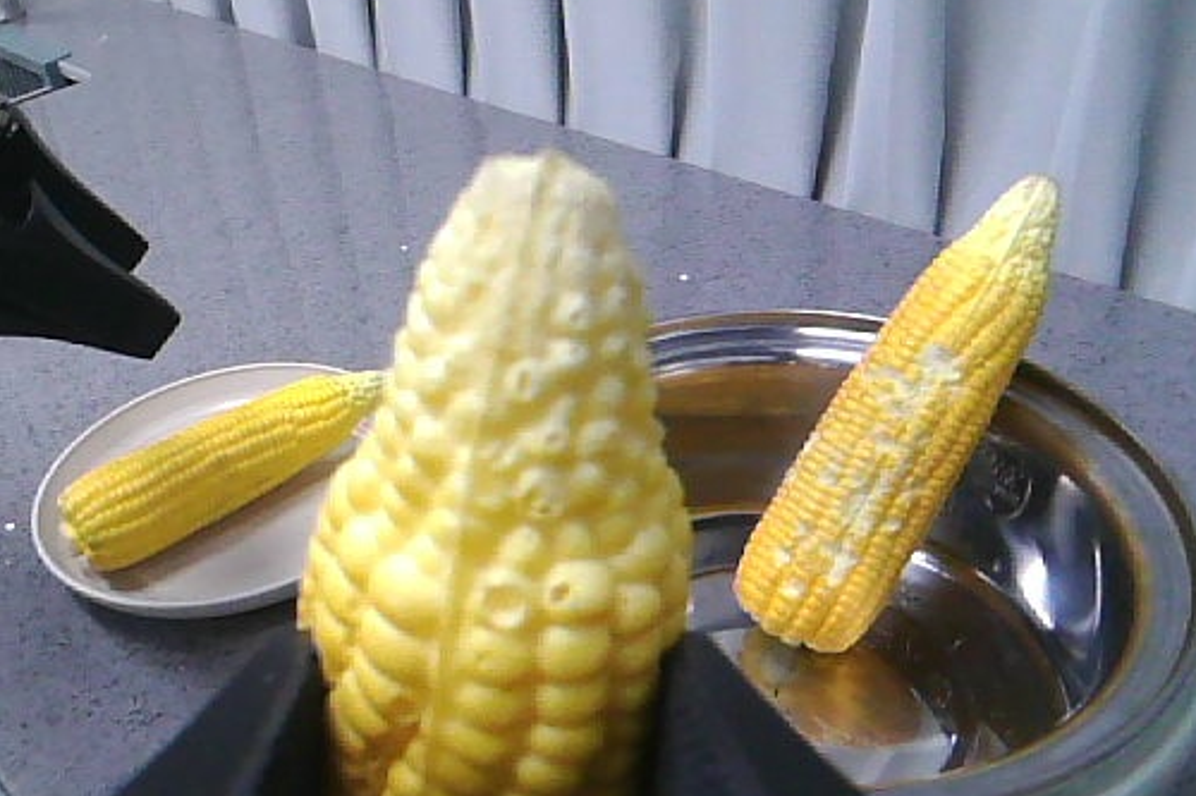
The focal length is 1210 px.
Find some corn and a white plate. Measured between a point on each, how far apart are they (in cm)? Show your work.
Corn: at (871, 476), depth ~ 40.8 cm
White plate: at (240, 565), depth ~ 58.7 cm
Gap across the image ~ 25.3 cm
Depth gap = 58.7 - 40.8 = 17.9 cm
Total distance = sqrt(gap across the image**2 + depth gap**2) = sqrt(25.3**2 + 17.9**2) = 31.0 cm
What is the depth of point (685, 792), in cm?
10.2
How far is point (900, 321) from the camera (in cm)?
41.8
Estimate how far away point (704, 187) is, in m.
0.898
